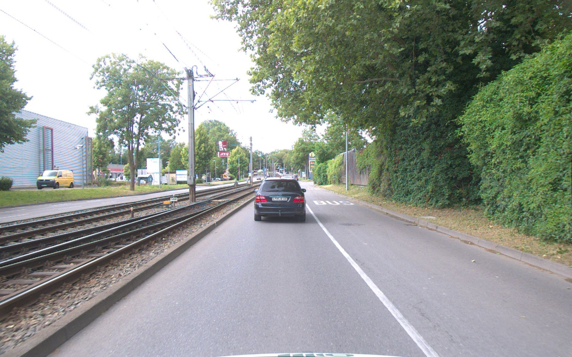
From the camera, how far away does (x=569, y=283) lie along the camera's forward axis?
708 centimetres

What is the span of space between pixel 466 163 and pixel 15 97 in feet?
110

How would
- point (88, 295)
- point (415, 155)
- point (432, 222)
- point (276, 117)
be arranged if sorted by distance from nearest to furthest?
point (88, 295) → point (432, 222) → point (415, 155) → point (276, 117)

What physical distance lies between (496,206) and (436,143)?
5.91 metres

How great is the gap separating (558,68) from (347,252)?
5.59 meters

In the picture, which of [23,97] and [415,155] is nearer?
[415,155]

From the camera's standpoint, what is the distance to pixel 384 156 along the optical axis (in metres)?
28.8

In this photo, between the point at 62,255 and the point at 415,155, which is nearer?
the point at 62,255

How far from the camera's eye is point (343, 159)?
5233 cm

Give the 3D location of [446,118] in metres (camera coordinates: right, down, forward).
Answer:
(5.97, -2.07, 18.41)

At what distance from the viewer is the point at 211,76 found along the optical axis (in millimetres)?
28178

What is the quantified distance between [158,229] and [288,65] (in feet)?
29.8

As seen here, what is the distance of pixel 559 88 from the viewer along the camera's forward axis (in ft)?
31.7

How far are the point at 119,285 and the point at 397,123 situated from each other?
20.5 metres

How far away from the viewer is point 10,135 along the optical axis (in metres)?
35.9

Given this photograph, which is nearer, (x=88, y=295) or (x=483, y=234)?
(x=88, y=295)

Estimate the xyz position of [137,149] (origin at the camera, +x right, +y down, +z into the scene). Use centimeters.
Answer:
(-1664, -266, 5217)

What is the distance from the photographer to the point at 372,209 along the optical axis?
74.6ft

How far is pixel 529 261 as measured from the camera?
8.86 m

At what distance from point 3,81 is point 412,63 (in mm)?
32320

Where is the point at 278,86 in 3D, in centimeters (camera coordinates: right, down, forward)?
(-54, -369, 2083)

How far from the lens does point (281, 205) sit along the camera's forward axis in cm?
1541

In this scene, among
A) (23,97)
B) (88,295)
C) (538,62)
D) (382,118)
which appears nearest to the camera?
(88,295)
